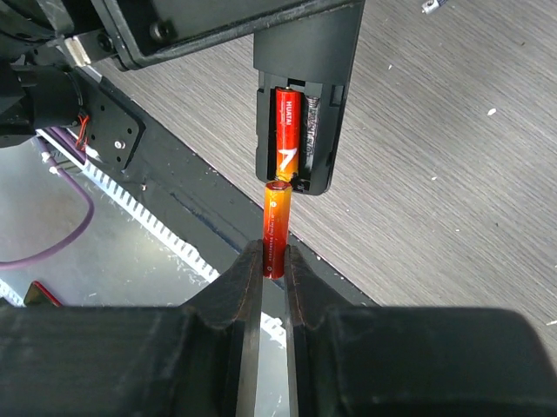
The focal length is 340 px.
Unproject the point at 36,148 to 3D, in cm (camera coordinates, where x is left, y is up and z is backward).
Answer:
(31.4, 7.8, -43.5)

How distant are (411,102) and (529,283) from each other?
6.99 inches

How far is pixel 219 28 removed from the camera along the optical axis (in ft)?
0.39

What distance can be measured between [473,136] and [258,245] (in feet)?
0.67

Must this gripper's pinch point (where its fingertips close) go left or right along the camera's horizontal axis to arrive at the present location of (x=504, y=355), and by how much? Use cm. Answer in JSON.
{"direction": "right", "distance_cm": 2.4}

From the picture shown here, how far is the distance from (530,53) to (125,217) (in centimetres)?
42.4

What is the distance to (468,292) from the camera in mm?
298

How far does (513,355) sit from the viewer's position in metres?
0.03

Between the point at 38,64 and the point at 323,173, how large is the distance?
15.30 inches

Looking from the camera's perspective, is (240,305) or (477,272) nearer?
(240,305)

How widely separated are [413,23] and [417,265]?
0.648ft

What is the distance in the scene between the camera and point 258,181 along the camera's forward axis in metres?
0.34

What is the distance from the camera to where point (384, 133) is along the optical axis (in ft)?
0.91

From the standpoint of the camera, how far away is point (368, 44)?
0.26m

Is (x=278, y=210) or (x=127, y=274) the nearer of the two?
(x=278, y=210)

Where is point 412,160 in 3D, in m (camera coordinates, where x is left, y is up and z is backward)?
(-0.107, 0.039, -0.276)

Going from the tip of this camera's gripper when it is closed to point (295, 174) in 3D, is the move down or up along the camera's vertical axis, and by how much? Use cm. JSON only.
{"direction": "up", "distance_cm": 3.4}

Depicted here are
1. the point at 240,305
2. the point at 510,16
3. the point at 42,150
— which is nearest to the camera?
the point at 240,305

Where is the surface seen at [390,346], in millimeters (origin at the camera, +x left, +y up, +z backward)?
(-10, -13, -32)

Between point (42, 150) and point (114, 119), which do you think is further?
point (42, 150)

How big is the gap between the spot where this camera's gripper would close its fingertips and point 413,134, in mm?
178

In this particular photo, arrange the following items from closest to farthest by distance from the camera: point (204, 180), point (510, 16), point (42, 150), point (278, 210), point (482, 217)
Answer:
1. point (278, 210)
2. point (510, 16)
3. point (482, 217)
4. point (204, 180)
5. point (42, 150)

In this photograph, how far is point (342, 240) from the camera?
32.5 centimetres

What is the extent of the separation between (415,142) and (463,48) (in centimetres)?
7.2

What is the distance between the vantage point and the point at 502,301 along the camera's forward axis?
290 mm

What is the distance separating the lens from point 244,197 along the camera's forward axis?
348 mm

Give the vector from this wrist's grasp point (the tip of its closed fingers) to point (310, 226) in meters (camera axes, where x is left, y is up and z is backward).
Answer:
(-0.032, 0.001, -0.183)
